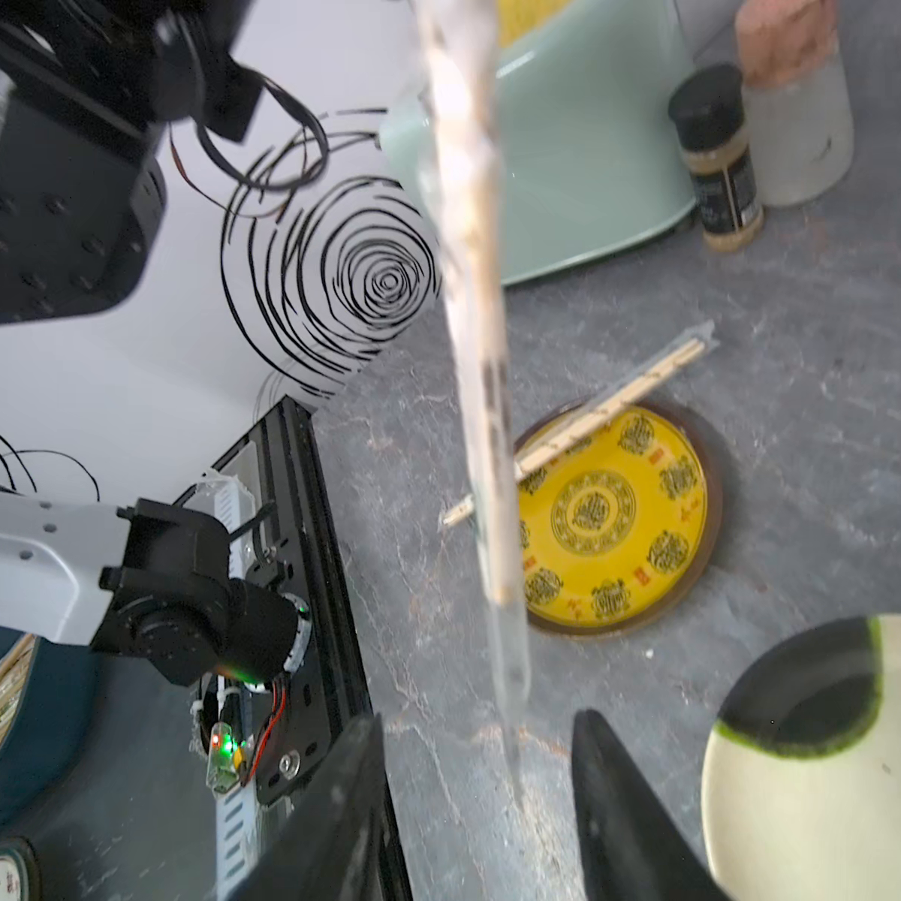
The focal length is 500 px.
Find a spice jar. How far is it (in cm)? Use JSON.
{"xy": [716, 179], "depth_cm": 32.0}
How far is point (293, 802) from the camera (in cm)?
33.1
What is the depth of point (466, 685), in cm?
30.9
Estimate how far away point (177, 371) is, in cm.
56.9
